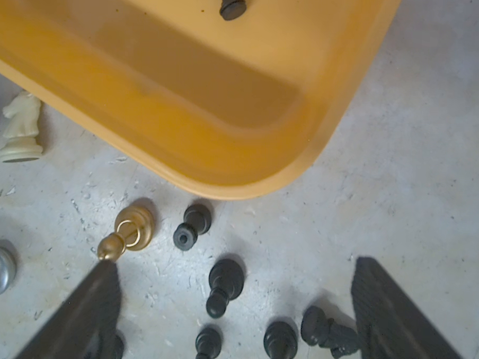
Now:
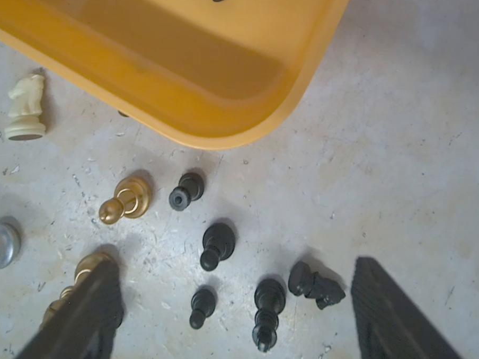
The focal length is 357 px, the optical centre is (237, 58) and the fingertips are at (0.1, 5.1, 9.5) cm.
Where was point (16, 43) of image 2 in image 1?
[4, 67]
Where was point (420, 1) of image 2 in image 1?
[455, 26]
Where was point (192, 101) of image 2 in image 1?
[199, 130]
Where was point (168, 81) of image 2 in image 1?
[173, 105]
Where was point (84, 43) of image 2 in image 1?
[83, 63]
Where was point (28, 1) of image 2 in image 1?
[23, 13]
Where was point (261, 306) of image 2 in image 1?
[270, 352]
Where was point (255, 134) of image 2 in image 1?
[272, 184]
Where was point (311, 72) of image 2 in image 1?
[341, 109]
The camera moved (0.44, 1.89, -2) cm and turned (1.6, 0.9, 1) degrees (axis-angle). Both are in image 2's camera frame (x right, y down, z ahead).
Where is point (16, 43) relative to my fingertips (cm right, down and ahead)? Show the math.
Same point in image 1: (4, 67)
Lens distortion: small
Without the rotation = (4, 67) rotated by (-1.6, -0.9, -1) degrees = (-4, 81)
Disparity in y = 81 - 43 = 38 px
Pixels from centre = 81 - 58 = 23 px
Depth = (focal length * move down - pixels from centre * move ahead) / disparity = (357 * 1.89 - 23 * (-2)) / 38 = (674.73 - (-46)) / 38 = 720.73 / 38 = 19.0 cm
Right of the camera = (x - centre x) * depth / focal length = (16 - 237) * 19.0 / 357 = -11.8 cm
Down from the camera = (y - centre y) * depth / focal length = (43 - 58) * 19.0 / 357 = -0.8 cm
Offset = (right, down, depth) - fingertips = (-11.8, -0.8, 19.0) - (0.1, 5.1, 9.5) = (-11.9, -5.9, 9.5) cm
Between the fingers? no
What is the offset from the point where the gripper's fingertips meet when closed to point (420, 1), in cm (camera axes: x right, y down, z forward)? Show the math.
Same point in image 1: (455, 26)
Lens distortion: small, but non-square pixels can throw off triangulation
Depth by eye ~ 21.2 cm
Right of the camera ~ 10.9 cm
Down from the camera ~ -3.1 cm
Offset = (right, down, depth) - fingertips = (10.9, -3.1, 21.2) - (0.1, 5.1, 9.5) = (10.8, -8.2, 11.7) cm
Between the fingers? no
